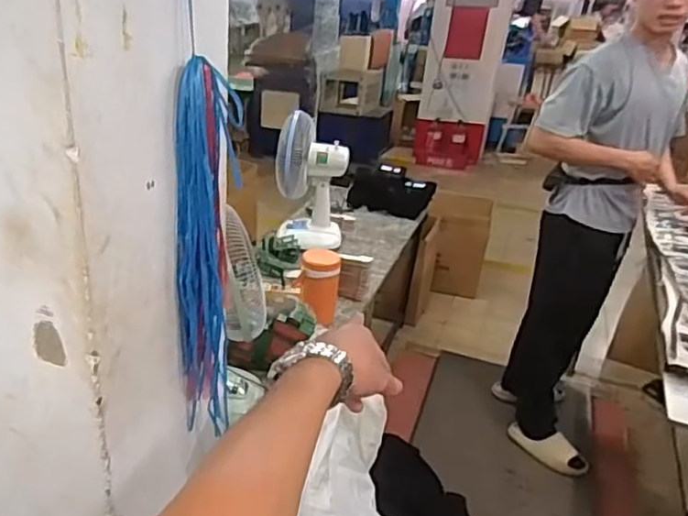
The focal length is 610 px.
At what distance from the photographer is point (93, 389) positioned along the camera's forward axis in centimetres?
85.5

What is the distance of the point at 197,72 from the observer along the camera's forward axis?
90.8 centimetres

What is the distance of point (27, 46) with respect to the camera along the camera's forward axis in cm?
65.5

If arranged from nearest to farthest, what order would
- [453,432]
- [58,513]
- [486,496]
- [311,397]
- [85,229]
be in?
[311,397], [85,229], [58,513], [486,496], [453,432]

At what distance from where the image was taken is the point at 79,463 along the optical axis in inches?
36.66

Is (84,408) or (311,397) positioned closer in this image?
(311,397)

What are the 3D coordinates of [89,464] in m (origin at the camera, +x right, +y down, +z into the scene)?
(-0.420, 0.338, 0.925)

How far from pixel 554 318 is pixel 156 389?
1.691 meters

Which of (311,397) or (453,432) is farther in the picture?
(453,432)

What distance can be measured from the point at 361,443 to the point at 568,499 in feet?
3.853

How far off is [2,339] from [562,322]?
195.6cm

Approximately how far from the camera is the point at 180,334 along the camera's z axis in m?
1.095

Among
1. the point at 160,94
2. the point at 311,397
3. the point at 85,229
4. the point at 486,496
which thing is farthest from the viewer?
the point at 486,496

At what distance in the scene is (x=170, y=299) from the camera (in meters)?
1.036

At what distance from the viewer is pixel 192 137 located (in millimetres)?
944

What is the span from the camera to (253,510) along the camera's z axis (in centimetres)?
35.1

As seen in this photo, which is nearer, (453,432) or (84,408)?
(84,408)

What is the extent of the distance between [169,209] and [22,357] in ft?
1.095

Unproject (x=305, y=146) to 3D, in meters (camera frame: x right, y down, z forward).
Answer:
(-0.181, -0.437, 2.447)

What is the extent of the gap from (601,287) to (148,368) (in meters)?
1.777

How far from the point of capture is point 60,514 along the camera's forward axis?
978 millimetres

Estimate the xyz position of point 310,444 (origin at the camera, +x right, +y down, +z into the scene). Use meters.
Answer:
(-0.030, 0.139, 0.454)

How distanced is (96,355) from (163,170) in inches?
12.06
